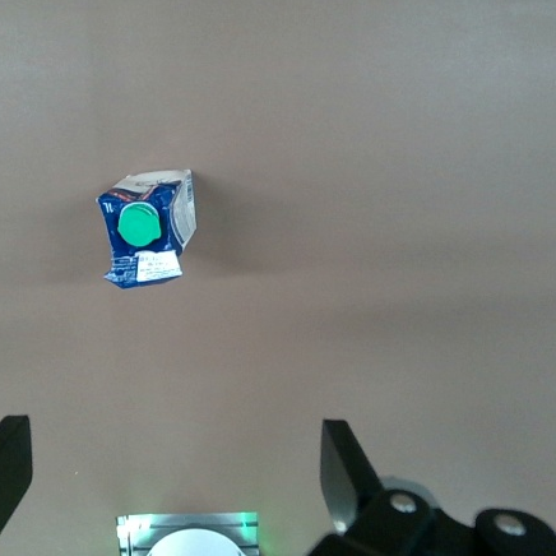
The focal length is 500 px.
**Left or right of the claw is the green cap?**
left

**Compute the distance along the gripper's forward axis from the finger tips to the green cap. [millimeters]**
225

